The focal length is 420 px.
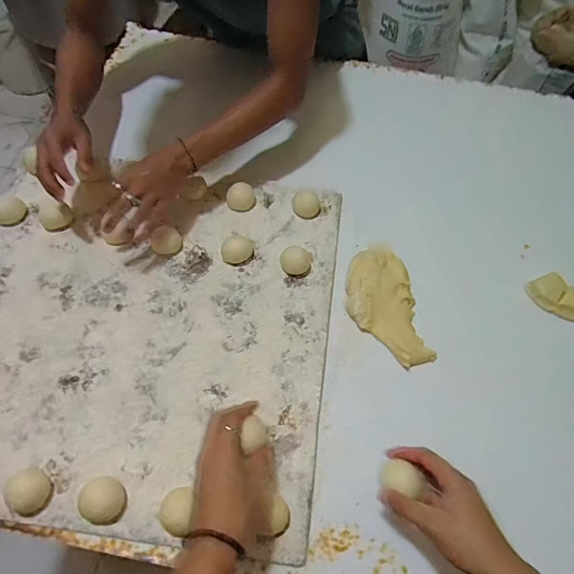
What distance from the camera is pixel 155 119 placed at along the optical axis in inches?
32.81

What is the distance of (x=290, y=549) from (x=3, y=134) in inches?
94.23

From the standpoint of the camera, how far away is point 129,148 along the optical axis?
80.2cm

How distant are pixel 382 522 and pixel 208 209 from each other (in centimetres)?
54.1

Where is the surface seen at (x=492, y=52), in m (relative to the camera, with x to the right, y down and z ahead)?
(0.948, -1.078, 1.944)

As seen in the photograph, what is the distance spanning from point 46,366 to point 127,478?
19.6 centimetres

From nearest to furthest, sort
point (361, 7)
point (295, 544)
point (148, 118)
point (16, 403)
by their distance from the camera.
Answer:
1. point (295, 544)
2. point (16, 403)
3. point (148, 118)
4. point (361, 7)

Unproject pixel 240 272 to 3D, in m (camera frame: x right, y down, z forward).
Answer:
(-0.074, -0.024, 0.680)

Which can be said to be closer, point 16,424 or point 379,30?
point 16,424

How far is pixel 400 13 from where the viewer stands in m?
1.84

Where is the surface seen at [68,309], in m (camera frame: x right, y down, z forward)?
(-0.328, 0.033, 0.632)

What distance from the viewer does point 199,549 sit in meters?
0.38

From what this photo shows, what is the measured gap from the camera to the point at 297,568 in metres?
0.50

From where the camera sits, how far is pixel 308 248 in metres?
0.71

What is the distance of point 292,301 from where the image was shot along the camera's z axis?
656 millimetres

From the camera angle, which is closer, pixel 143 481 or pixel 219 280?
pixel 143 481

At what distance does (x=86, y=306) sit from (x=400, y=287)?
47.6 centimetres

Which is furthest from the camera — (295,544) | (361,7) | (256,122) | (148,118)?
(361,7)

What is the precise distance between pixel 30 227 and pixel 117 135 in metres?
0.25

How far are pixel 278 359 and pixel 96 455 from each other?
0.26m

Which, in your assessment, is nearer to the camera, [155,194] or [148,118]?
[155,194]

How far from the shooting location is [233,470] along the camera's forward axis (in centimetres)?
43.2

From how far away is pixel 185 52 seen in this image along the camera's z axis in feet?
3.34
